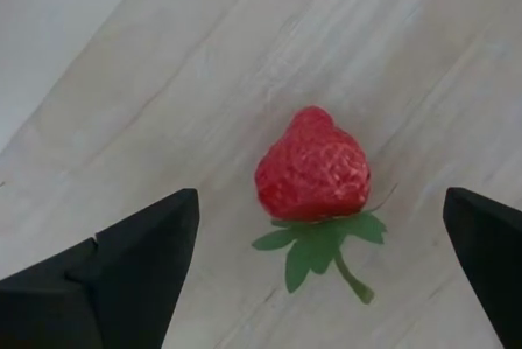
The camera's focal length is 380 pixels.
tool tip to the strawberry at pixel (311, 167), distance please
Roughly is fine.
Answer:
about 0.02 m
